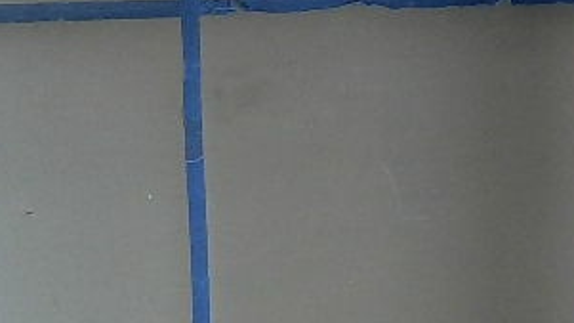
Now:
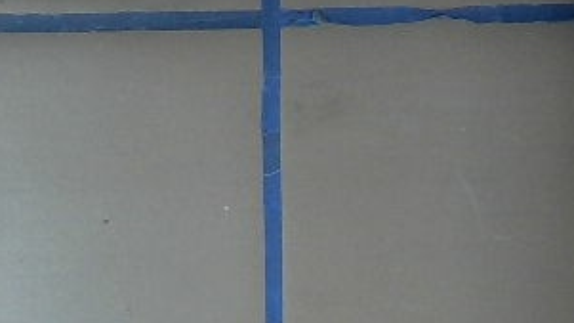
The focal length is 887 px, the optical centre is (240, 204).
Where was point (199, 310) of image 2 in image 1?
[126, 299]
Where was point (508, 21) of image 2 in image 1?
[420, 7]
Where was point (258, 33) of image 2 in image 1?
[177, 22]
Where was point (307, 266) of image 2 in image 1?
[233, 252]
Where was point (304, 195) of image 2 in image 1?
[227, 182]
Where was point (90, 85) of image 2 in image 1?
[10, 76]
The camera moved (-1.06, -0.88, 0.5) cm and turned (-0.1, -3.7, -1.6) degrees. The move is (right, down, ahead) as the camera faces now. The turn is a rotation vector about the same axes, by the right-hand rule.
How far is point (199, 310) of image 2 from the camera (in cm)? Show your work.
Match in image 1: (126, 299)
Lens distortion: small
Corrected for the turn = (126, 299) rotated by (0.1, 3.7, 1.6) degrees = (181, 294)
Disparity in x = 181 - 199 = -18 px
Pixels from centre = 181 - 240 = -59 px
Depth = (focal length * move right - pixels from centre * move ahead) / disparity = (887 * (-1.06) - (-59) * 0.5) / (-18) = (-940.22 - (-29.5)) / (-18) = -910.72 / (-18) = 50.6 cm
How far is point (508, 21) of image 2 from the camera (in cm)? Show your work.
Match in image 1: (420, 7)
Lens distortion: small
Corrected for the turn = (420, 7) rotated by (0.1, 3.7, 1.6) degrees = (486, 8)
Disparity in x = 486 - 508 = -22 px
Pixels from centre = 486 - 240 = 246 px
Depth = (focal length * move right - pixels from centre * move ahead) / disparity = (887 * (-1.06) - 246 * 0.5) / (-22) = (-940.22 - 123) / (-22) = -1063.22 / (-22) = 48.3 cm
